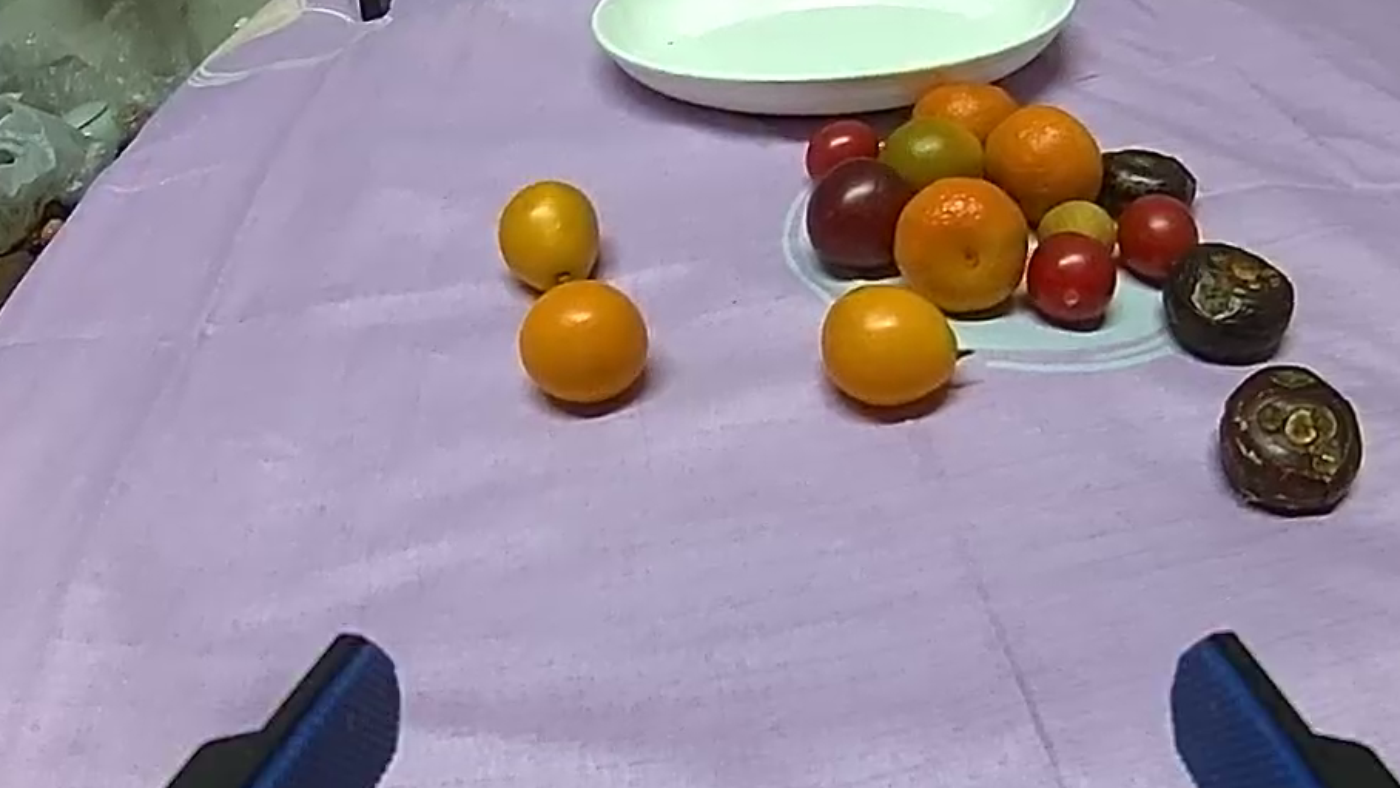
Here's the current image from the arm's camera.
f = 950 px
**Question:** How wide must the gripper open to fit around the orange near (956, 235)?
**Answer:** approx. 4.3 centimeters

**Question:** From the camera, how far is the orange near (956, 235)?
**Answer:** approx. 29.4 centimeters

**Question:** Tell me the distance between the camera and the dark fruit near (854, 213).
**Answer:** approx. 31.8 centimeters

